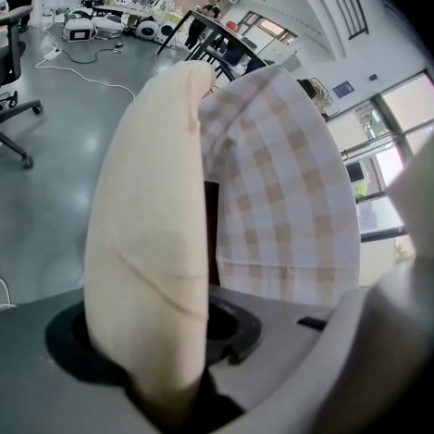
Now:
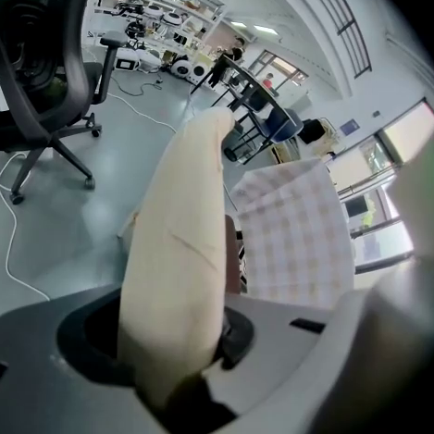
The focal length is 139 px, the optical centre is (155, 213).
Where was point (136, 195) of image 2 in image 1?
[78, 166]
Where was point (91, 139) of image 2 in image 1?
[34, 117]
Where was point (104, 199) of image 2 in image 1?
[43, 176]
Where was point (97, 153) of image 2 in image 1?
[42, 129]
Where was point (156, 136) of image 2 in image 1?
[107, 100]
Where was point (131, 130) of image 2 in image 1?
[78, 98]
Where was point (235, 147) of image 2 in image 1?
hidden
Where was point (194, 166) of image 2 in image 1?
moved
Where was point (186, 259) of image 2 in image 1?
moved
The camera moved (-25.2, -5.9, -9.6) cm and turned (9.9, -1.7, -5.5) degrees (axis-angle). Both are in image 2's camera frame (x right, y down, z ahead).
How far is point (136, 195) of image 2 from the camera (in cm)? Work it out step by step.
Match in image 1: (78, 166)
Lens distortion: too large to triangulate
Depth by eye ≈ 79.0 cm
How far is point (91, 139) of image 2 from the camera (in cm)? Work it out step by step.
Match in image 1: (34, 117)
Lens distortion: too large to triangulate
Depth by eye ≈ 79.6 cm
